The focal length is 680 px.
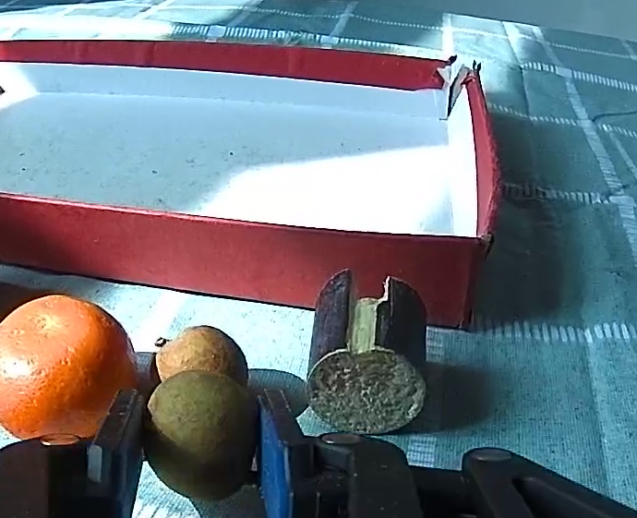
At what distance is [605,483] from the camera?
17.5 cm

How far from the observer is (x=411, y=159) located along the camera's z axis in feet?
1.124

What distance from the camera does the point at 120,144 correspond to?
13.46 inches

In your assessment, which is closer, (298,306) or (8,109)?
(298,306)

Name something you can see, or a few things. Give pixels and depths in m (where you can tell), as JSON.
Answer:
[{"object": "round brownish-green fruit", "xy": [201, 433], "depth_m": 0.125}, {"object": "red box", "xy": [130, 239], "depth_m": 0.231}, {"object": "orange", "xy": [56, 367], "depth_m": 0.167}, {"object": "smaller brown fruit", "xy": [201, 355]}]

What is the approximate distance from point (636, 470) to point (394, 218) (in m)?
0.153

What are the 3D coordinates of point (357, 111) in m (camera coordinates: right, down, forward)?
(0.023, -0.083, 0.387)

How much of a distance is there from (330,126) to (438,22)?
0.976ft

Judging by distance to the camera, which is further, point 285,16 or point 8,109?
point 285,16

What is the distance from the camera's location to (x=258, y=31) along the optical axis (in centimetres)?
51.9

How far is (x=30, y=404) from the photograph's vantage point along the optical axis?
0.165 m

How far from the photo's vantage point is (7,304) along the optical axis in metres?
0.231

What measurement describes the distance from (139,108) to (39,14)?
315mm

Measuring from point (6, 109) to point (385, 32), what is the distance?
322mm

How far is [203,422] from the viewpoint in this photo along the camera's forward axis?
4.95 inches

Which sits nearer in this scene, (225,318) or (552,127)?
(225,318)

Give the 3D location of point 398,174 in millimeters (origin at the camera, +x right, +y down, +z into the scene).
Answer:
(39, -40, 328)

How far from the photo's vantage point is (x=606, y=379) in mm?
214
